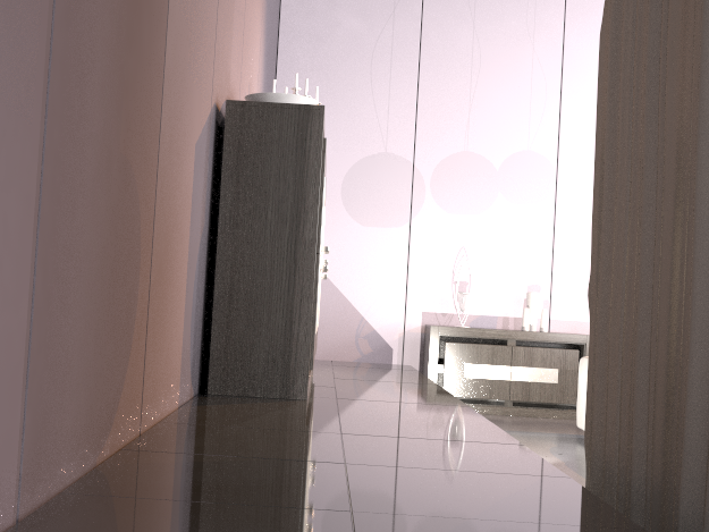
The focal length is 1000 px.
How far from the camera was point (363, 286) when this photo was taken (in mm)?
6994

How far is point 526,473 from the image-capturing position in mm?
2256

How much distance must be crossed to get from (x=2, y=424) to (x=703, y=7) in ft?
4.92

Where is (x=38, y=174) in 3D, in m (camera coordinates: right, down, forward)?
(-0.47, -0.14, 1.48)

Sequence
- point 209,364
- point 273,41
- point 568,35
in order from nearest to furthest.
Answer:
point 209,364, point 273,41, point 568,35

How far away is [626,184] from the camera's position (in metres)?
2.49

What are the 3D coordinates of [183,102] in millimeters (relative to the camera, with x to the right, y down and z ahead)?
(-492, -470, 2867)

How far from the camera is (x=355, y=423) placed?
9.83 feet

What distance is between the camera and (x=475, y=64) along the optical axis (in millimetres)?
7080

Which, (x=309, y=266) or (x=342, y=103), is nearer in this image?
(x=309, y=266)

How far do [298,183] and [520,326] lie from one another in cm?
369

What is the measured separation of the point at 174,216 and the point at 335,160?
426 centimetres

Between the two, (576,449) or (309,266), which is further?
(576,449)

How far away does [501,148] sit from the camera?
278 inches

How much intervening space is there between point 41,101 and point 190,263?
175cm

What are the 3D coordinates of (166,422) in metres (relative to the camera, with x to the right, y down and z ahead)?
(-0.52, 0.43, 2.73)

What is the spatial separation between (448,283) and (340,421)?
13.3 feet

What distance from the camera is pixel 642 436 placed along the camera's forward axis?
2.25 meters

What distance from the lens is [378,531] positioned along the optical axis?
1.57 metres

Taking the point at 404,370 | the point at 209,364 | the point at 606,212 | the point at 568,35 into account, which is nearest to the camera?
the point at 606,212

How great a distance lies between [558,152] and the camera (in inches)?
278

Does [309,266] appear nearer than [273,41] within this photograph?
Yes

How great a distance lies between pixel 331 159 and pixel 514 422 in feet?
7.24
